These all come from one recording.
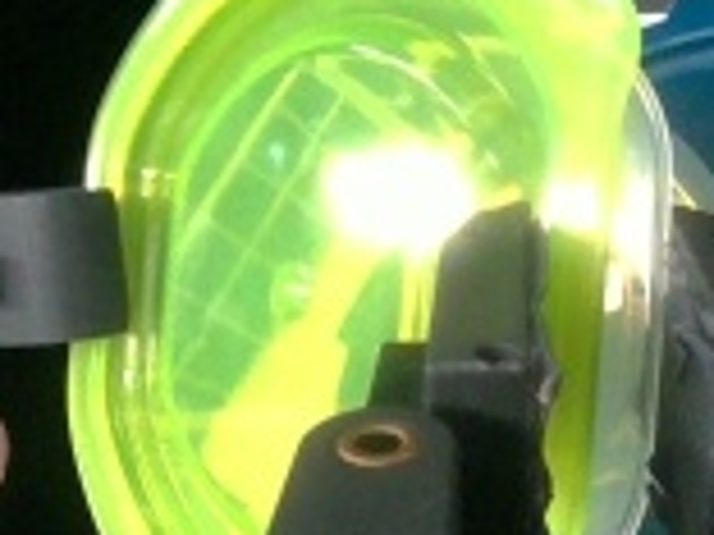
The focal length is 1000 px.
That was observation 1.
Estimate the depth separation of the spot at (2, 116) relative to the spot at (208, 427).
99.8 centimeters.
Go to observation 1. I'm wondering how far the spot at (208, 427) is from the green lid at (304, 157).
4.4 centimeters.
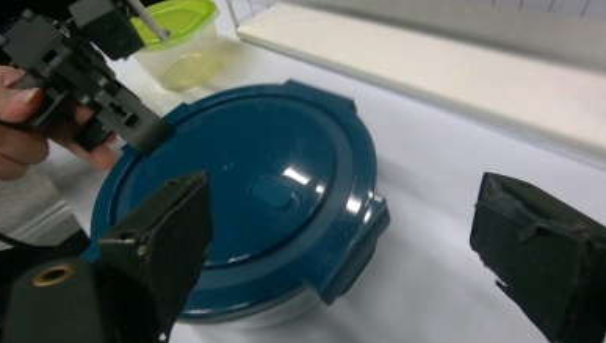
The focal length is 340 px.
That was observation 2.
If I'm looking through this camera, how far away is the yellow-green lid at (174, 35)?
32.1 centimeters.
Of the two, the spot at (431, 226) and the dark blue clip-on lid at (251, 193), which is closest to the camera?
The dark blue clip-on lid at (251, 193).
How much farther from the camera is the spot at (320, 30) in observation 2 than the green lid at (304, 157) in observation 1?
22.6 centimeters.
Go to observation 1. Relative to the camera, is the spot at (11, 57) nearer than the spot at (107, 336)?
No.
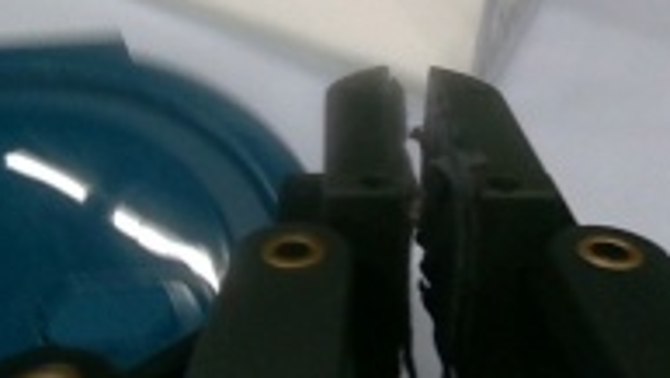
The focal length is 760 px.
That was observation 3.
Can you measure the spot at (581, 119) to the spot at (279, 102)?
10.4 centimeters.
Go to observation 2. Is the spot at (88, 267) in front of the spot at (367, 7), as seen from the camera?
Yes.
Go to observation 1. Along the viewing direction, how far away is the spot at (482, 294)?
8.3 centimeters.
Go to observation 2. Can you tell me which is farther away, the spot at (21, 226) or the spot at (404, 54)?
The spot at (21, 226).
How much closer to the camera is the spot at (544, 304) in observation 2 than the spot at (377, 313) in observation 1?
7.2 centimeters.
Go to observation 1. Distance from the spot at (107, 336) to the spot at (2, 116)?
105.8 centimeters.
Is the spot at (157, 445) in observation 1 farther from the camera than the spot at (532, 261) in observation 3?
Yes.
